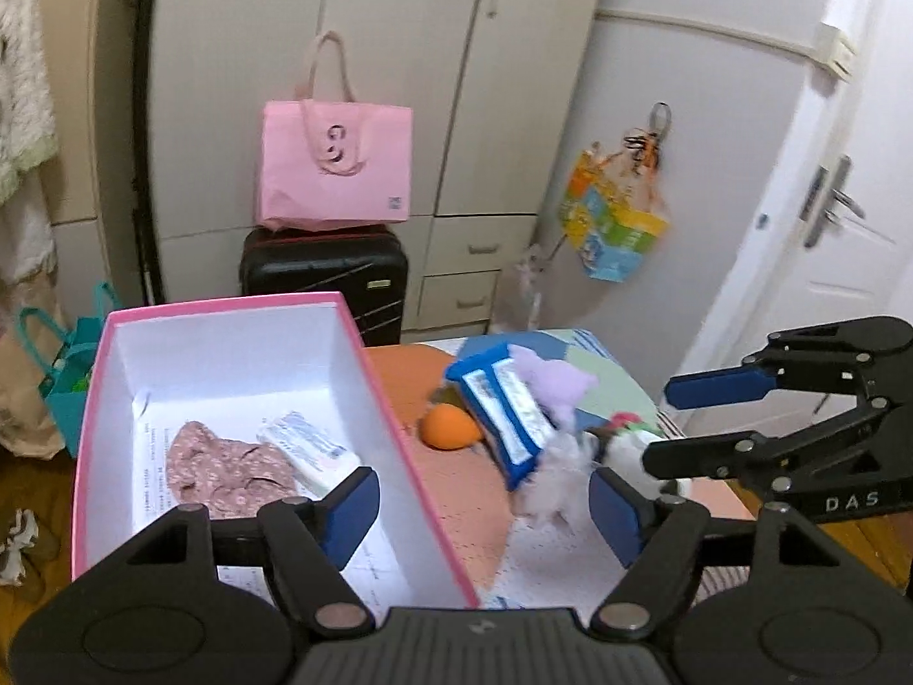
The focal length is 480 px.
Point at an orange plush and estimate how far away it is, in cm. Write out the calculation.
Pixel: (446, 427)
Edges: (428, 410), (464, 447)
Size in the image = √((464 − 428)² + (447 − 410)²) = 52 px
Actual size ≈ 4.6 cm
Depth = focal length × actual size / size in the image = 480 × 4.6 / 52 = 42.5 cm
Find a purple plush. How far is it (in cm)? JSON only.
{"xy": [557, 386], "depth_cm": 48.8}
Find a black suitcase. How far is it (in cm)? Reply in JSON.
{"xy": [363, 263], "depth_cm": 96.2}
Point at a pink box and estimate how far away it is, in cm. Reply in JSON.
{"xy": [238, 363], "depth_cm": 39.3}
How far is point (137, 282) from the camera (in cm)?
110.7
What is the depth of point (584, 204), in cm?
107.5
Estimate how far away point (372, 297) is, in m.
1.011
